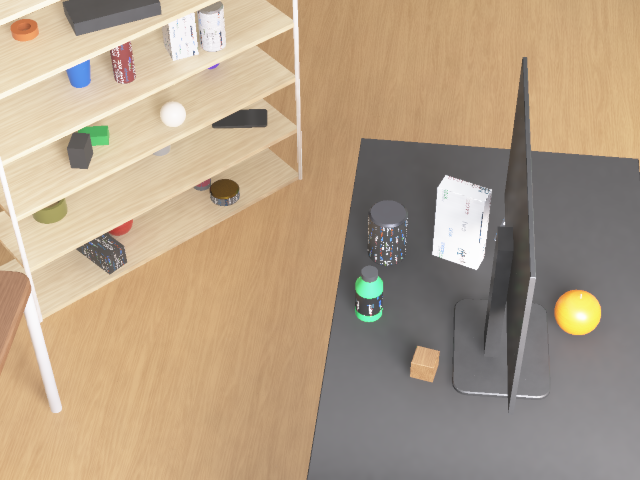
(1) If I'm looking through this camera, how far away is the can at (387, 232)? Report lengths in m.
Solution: Its depth is about 2.27 m.
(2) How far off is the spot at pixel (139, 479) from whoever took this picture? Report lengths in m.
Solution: 2.84 m or so.
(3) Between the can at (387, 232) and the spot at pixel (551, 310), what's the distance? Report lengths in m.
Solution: Looks like 0.33 m.
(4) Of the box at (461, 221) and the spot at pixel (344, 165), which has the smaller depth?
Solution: The box at (461, 221) is in front.
